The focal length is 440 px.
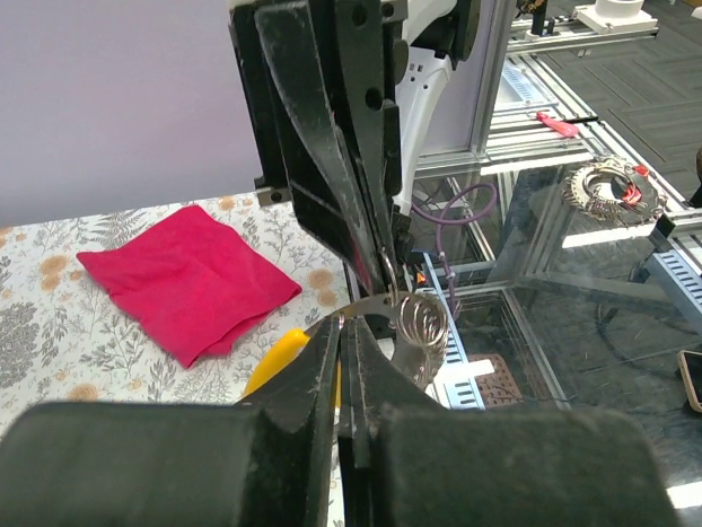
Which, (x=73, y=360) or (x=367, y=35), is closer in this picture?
(x=367, y=35)

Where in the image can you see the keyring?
(419, 319)

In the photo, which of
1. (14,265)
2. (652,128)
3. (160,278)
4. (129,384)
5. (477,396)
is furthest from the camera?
(652,128)

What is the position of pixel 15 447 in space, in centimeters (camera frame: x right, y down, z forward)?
(-2.4, 1.3, 3.1)

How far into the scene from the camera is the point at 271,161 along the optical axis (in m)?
0.225

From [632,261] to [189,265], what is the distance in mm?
677

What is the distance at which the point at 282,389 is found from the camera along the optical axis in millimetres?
84

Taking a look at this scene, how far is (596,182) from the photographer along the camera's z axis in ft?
2.560

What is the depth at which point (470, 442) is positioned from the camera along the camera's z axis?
0.031 m

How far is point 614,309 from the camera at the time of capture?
607mm

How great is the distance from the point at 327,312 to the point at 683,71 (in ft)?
11.046

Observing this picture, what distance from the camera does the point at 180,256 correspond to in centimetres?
67.8

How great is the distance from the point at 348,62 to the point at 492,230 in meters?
0.595

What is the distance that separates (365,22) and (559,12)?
1.412 m

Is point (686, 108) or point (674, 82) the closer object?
point (686, 108)

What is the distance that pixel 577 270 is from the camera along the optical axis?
0.659 m

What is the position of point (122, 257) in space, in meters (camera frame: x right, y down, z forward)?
(-0.359, -0.009, 0.684)

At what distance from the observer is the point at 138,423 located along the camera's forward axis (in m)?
0.032
